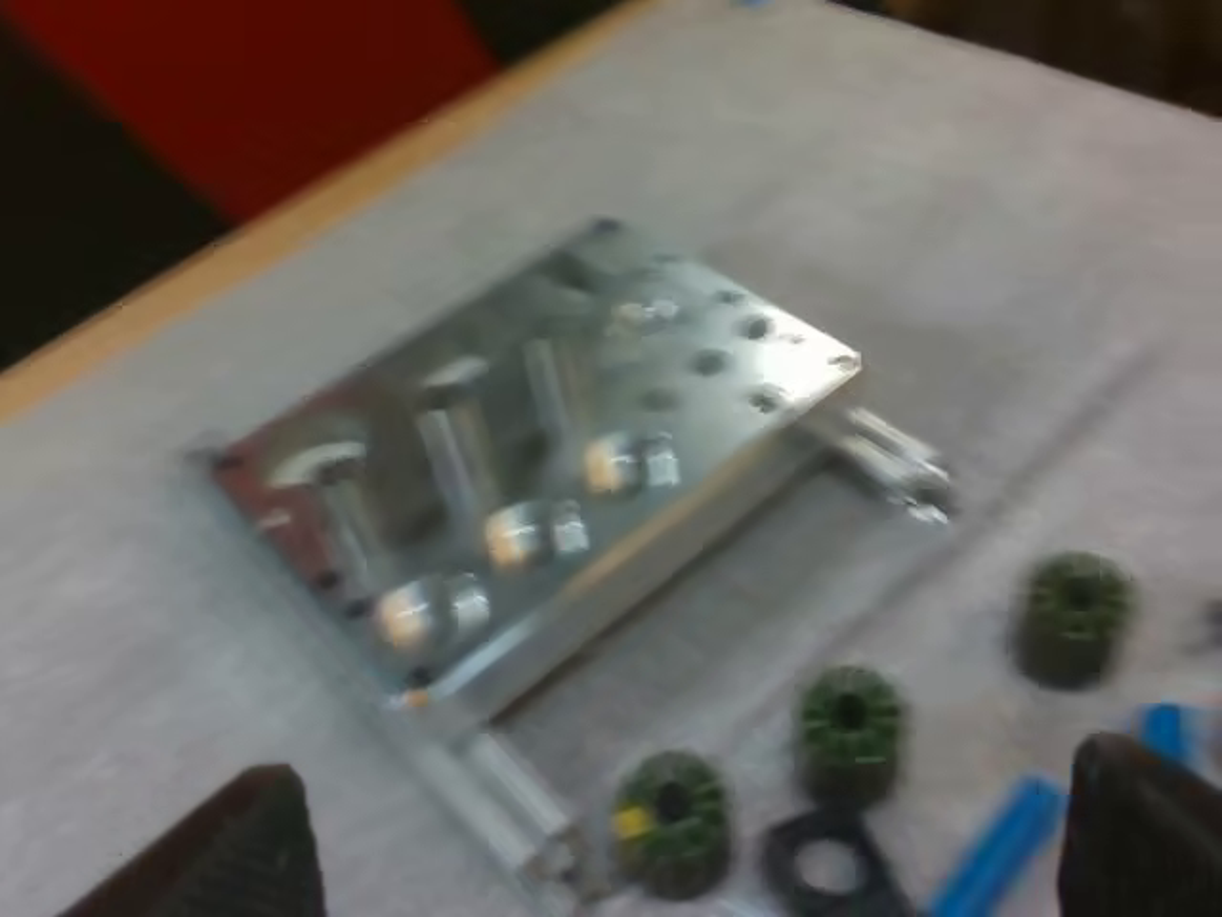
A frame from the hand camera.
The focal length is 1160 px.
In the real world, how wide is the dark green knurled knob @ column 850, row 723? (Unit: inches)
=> 1.5
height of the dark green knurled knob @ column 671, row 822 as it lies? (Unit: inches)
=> 1.5
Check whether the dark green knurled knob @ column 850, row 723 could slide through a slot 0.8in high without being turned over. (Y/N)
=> N
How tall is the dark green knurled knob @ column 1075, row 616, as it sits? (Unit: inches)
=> 1.5
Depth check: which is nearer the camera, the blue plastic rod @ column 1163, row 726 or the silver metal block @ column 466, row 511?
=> blue plastic rod
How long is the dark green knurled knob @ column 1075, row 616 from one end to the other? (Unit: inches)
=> 2.1
